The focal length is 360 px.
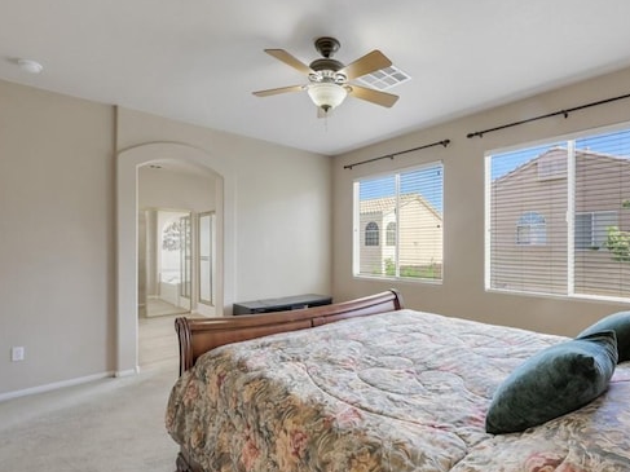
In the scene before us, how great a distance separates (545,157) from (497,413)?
10.3 ft

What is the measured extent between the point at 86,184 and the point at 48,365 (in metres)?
1.76

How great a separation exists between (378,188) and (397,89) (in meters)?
1.97

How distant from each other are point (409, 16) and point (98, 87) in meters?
2.85

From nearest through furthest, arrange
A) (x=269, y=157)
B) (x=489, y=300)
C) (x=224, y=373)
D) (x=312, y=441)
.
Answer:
(x=312, y=441) → (x=224, y=373) → (x=489, y=300) → (x=269, y=157)

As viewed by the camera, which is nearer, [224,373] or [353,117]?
[224,373]

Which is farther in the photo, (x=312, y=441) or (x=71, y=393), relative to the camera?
(x=71, y=393)

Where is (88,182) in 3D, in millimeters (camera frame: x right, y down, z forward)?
(-2234, -522, 3836)

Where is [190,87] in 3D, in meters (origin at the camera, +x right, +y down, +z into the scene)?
(-1.11, -1.36, 3.45)

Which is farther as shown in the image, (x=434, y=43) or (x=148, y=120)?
(x=148, y=120)

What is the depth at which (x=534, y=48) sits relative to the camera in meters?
2.54

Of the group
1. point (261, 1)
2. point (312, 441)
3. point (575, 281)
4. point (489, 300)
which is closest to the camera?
point (312, 441)

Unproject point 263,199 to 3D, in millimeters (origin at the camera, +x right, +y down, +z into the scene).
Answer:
(-687, -496, 5075)

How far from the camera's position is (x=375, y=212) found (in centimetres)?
520

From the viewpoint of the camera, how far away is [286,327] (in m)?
2.46

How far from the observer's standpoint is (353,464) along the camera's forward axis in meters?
1.00

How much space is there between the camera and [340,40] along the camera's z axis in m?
2.55

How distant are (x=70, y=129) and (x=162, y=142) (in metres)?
0.81

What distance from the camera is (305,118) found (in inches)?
164

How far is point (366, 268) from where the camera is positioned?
5298mm

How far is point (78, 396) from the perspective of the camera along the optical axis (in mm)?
3370

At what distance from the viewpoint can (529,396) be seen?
96 cm

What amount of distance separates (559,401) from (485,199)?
313 centimetres
